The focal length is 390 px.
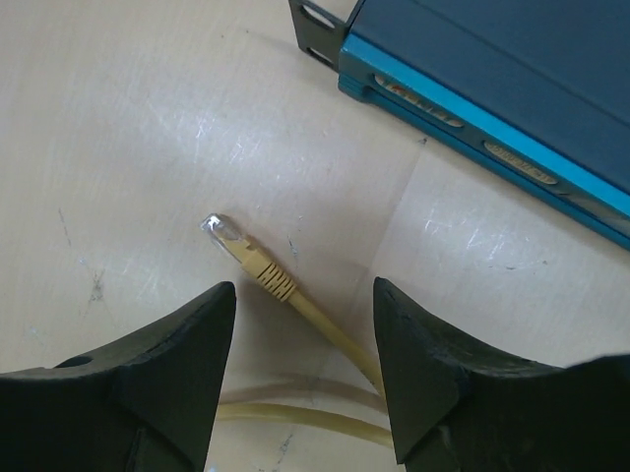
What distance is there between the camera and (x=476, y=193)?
0.15 m

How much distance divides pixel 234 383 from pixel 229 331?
0.04 meters

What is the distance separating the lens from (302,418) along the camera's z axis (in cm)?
16.0

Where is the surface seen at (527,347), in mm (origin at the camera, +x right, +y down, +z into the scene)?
(86, 44, 158)

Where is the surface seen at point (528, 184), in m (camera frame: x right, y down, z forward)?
(0.078, -0.020, 0.143)

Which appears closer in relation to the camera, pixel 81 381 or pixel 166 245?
pixel 81 381

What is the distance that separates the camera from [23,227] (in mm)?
158

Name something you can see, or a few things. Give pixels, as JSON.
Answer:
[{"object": "yellow cable", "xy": [329, 333]}]

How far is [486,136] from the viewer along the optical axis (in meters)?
0.11

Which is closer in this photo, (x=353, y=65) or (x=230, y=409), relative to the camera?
(x=353, y=65)

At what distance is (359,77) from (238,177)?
2.37 inches

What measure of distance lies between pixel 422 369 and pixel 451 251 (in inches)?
3.25

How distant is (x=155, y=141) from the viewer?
152mm

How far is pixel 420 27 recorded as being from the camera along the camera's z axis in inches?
4.10

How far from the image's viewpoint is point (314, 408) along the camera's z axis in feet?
0.54

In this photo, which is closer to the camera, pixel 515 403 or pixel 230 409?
pixel 515 403

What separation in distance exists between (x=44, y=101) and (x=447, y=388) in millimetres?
174

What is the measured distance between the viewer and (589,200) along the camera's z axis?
118 mm
